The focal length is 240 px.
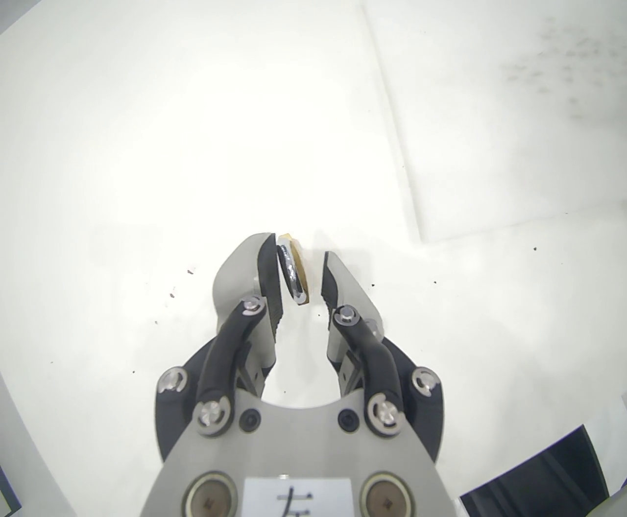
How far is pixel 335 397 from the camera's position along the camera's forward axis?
0.561 ft

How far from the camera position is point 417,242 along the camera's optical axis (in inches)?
6.51

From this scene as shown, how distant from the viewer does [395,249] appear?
0.547 ft

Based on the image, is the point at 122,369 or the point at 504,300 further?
the point at 122,369

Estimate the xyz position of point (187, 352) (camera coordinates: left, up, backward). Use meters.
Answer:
(0.091, -0.073, -0.178)

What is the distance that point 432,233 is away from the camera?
0.164 m

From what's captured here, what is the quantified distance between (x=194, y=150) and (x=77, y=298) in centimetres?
15.7

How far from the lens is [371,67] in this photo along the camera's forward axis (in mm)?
167

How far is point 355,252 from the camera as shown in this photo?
0.169 meters

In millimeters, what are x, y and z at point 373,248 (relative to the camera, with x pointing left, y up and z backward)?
(-50, 7, -168)

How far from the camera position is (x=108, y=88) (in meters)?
0.183

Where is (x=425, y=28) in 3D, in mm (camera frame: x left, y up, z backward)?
(-92, 175, -163)

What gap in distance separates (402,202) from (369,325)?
0.108m

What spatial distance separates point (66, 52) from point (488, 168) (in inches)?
14.79

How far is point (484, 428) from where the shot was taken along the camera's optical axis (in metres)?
0.164

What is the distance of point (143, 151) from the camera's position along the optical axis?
7.08 inches

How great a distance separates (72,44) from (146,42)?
0.085 meters

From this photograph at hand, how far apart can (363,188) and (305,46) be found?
11.9cm

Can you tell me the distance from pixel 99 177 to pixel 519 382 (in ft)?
1.197
